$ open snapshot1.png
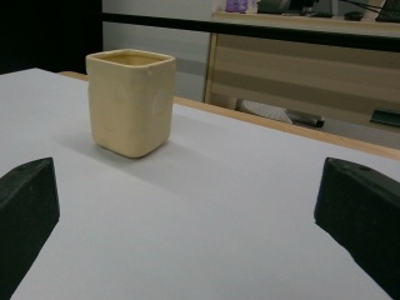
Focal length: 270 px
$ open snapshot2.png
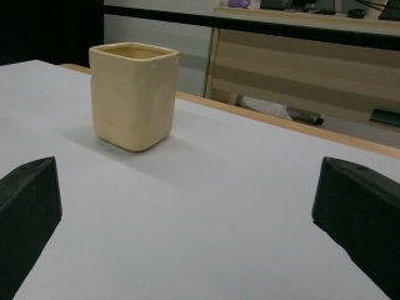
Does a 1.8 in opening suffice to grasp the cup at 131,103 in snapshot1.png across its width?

No

